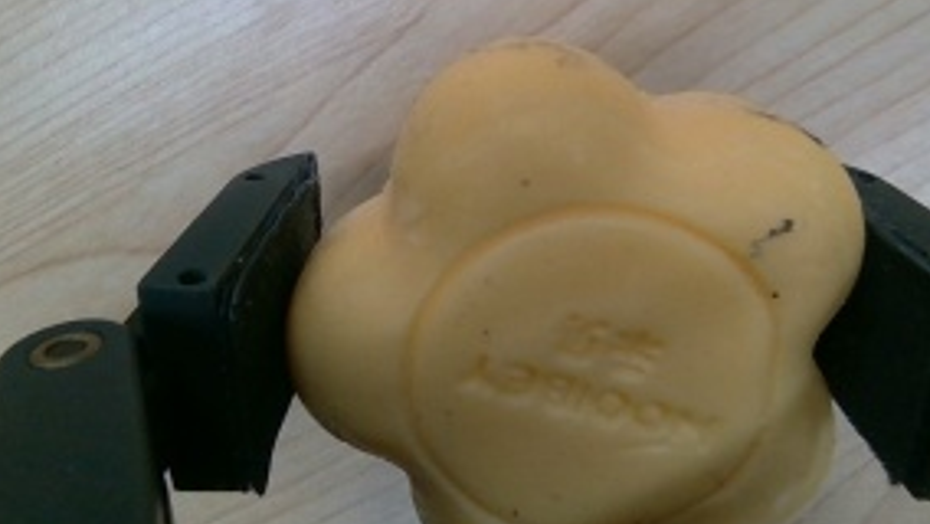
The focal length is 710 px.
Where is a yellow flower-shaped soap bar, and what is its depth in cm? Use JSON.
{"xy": [568, 299], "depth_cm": 6.1}
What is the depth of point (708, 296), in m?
0.061
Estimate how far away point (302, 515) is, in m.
0.142
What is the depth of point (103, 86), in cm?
12.4
